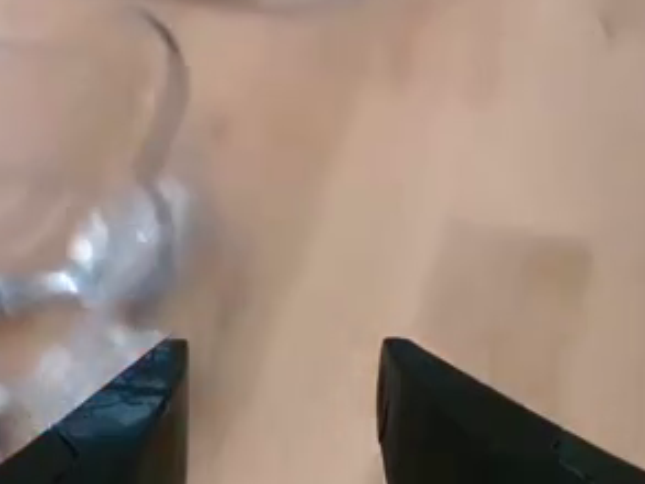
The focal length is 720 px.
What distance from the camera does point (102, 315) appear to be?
264mm

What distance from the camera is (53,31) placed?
13.41 inches

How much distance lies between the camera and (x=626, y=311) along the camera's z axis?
23.9 cm

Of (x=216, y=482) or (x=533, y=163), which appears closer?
(x=216, y=482)

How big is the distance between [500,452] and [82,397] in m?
0.210

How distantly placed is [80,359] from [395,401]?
0.620ft

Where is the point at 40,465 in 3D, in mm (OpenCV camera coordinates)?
(-26, 21, 63)

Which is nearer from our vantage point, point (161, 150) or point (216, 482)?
point (216, 482)

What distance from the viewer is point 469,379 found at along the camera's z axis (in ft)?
0.304

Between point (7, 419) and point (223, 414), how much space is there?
0.084 metres

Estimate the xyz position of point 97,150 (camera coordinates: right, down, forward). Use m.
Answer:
(-0.098, -0.040, 0.302)

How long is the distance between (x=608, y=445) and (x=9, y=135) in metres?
0.269

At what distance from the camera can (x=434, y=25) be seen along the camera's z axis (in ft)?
0.989

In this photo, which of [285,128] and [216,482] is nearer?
[216,482]

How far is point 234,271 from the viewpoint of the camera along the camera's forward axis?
0.871 feet

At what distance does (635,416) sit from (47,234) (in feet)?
0.727

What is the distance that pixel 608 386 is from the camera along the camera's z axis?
9.03 inches

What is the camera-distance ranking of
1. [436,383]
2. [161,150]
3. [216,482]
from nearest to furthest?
[436,383]
[216,482]
[161,150]

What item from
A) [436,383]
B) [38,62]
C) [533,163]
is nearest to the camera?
[436,383]

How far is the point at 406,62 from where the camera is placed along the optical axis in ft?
0.971

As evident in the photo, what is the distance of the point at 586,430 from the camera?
0.735 ft

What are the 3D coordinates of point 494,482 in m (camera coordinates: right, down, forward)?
(0.017, 0.024, 0.073)

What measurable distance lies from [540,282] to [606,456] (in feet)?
0.585
